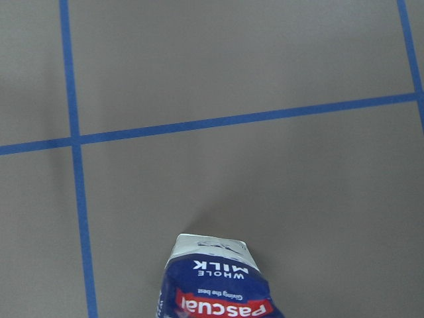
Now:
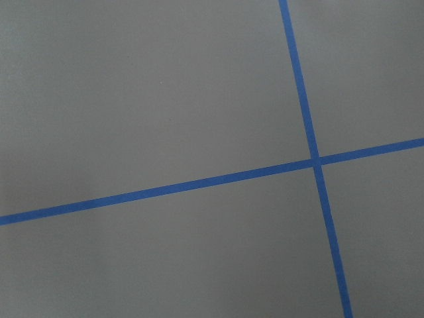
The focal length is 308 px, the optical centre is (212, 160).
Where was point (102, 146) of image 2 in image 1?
[204, 68]
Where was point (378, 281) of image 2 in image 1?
out of view
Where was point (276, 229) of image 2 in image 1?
[379, 161]
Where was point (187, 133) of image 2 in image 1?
[291, 60]
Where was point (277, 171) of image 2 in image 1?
[381, 102]
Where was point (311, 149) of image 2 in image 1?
[414, 83]
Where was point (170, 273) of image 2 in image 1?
[270, 200]
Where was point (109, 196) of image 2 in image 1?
[210, 118]
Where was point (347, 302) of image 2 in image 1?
out of view
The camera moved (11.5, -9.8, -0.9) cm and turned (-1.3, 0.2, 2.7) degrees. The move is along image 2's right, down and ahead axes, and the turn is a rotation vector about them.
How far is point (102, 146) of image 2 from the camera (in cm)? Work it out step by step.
Match in image 1: (204, 68)
Lens distortion: small
With the camera's turn undone = (204, 68) rotated by (1.3, -0.2, -2.7) degrees = (198, 61)
Disparity in x = 198 - 102 = 96 px
Pixels from centre = 198 - 212 = -14 px
Depth = (focal length × move right - pixels from centre × move ahead) / disparity = (308 × 11.5 - (-14) × (-0.9)) / 96 = (3542 - 12.6) / 96 = 3529.4 / 96 = 36.8 cm
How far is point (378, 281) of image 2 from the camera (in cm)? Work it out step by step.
Match in image 1: out of view, so can't triangulate
Estimated depth ≈ 36.5 cm
